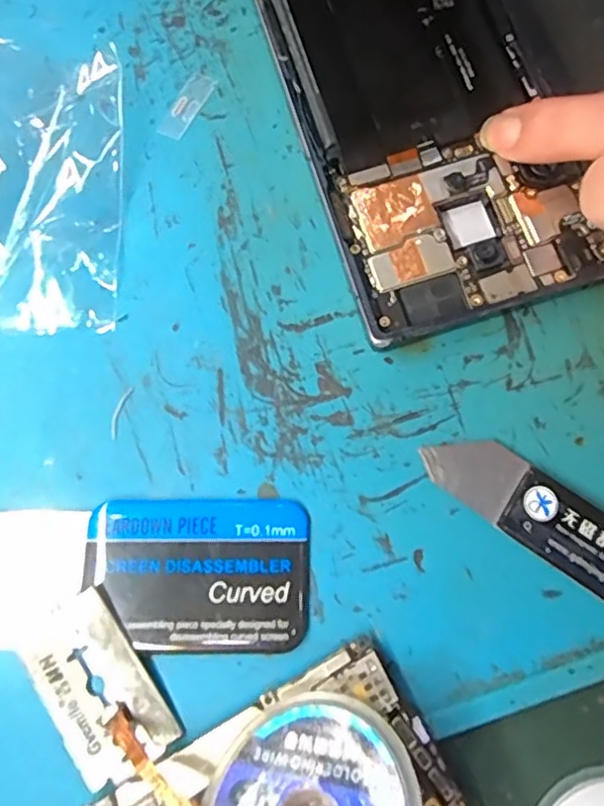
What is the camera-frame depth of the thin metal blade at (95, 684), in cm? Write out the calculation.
Edge pixels: (63, 603), (157, 760)
Actual size across the view: about 4.2 cm
Size in the image = sqrt((157 - 63)^2 + (760 - 603)^2) = 183 px
Focal length: about 610 px
Distance = focal length * actual size / size in the image = 610 * 4.2 / 183 = 14.0 cm
